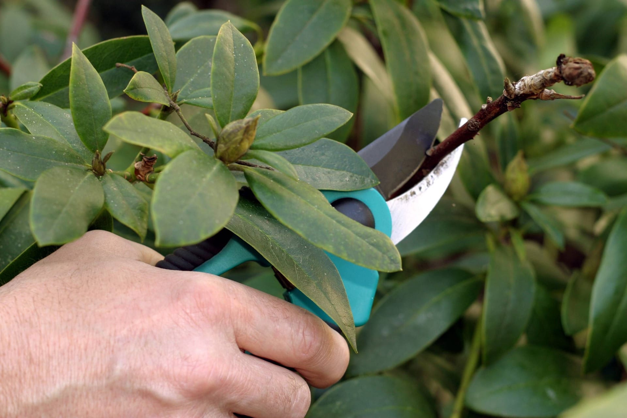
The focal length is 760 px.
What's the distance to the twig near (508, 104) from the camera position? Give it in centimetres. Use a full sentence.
The twig near (508, 104) appears at a camera distance of 27 centimetres.

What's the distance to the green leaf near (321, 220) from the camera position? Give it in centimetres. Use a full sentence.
The green leaf near (321, 220) appears at a camera distance of 26 centimetres.

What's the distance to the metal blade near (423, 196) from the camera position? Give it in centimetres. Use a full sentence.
The metal blade near (423, 196) appears at a camera distance of 32 centimetres.

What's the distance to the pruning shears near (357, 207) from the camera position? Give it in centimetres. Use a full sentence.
The pruning shears near (357, 207) appears at a camera distance of 30 centimetres.

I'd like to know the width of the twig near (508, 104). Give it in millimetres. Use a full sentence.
Side to side, the width of the twig near (508, 104) is about 9 millimetres.

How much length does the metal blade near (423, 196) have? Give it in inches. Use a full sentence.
Physically, the metal blade near (423, 196) is about 2 inches in length.

